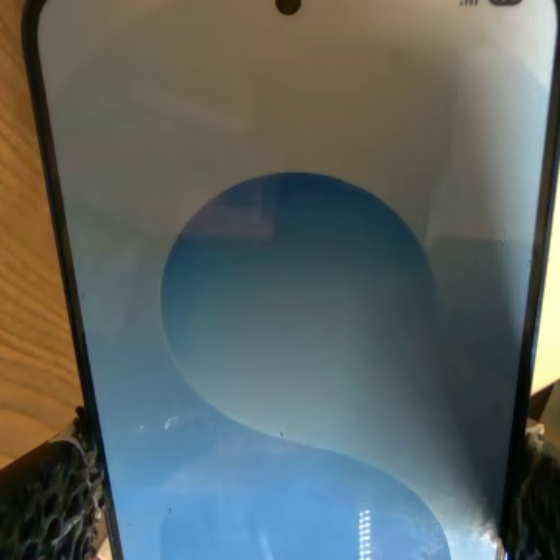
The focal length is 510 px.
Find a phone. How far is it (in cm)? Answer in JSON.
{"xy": [302, 145], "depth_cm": 7.3}
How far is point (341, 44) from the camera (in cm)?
6.8
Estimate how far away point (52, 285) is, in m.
0.273
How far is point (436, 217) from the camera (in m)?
0.076
